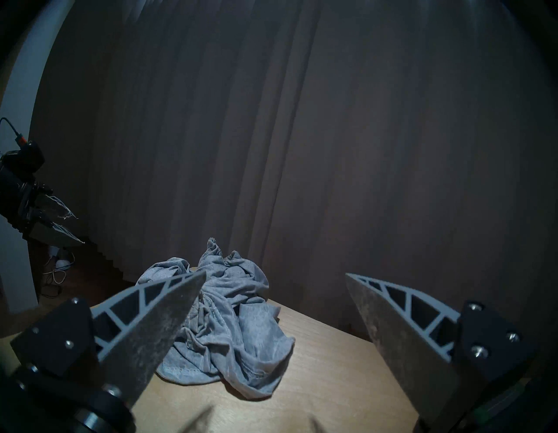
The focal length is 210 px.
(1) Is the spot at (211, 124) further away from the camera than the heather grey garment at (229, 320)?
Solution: yes
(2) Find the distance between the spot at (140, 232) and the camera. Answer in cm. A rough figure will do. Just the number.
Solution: 131
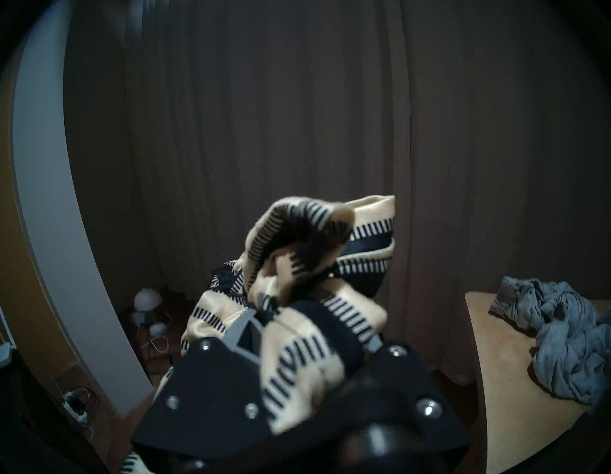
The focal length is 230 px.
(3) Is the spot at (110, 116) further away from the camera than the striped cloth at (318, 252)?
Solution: yes
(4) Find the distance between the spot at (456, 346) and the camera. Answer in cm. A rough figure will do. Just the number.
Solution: 90
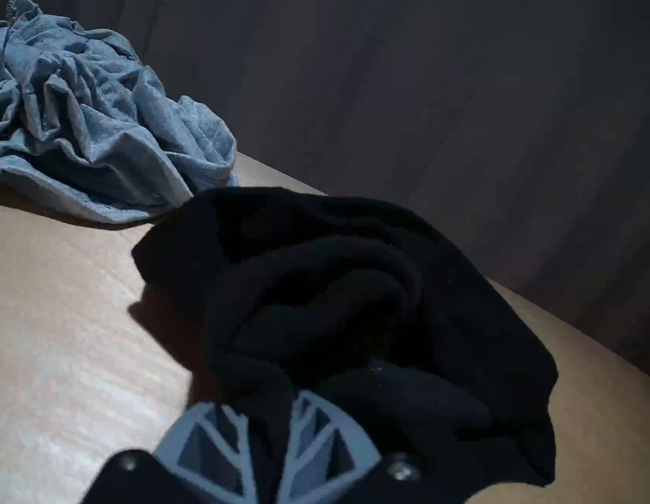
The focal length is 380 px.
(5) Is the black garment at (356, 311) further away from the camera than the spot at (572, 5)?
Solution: no
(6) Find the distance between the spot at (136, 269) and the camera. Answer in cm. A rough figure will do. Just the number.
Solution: 14
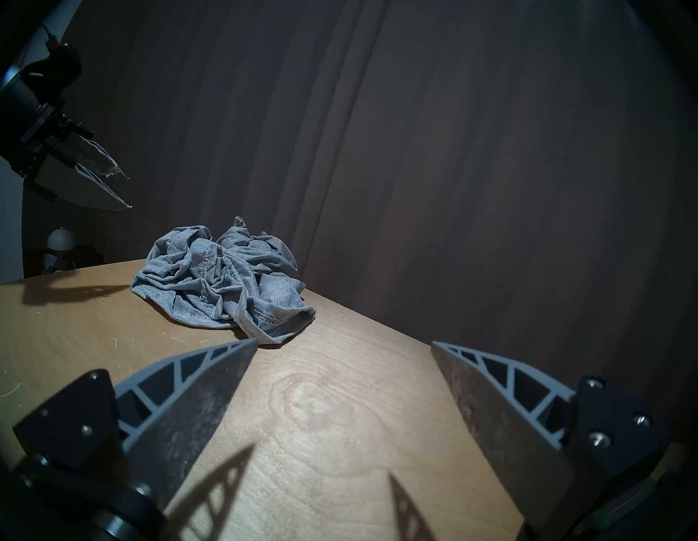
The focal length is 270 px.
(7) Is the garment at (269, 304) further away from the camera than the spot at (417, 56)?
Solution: no
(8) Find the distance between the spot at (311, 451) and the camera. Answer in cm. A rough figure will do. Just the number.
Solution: 15
